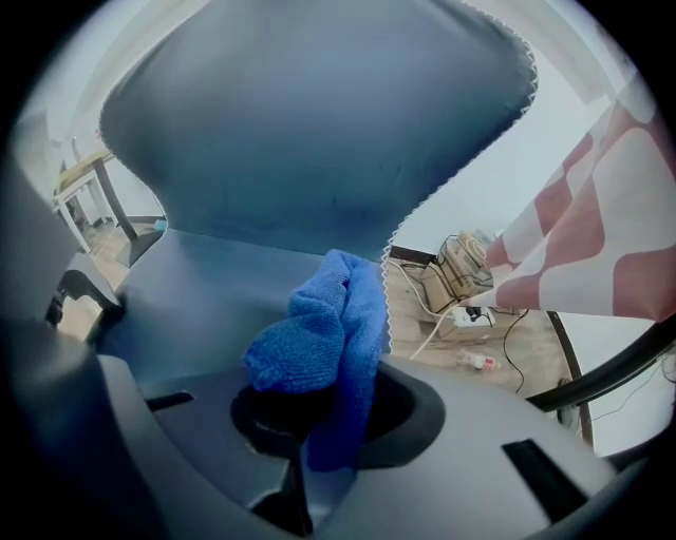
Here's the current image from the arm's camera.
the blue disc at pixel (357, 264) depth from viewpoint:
not visible
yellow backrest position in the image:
yellow backrest not found
lens-to-backrest at pixel (316, 127) distance:
0.103 metres
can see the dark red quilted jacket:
no
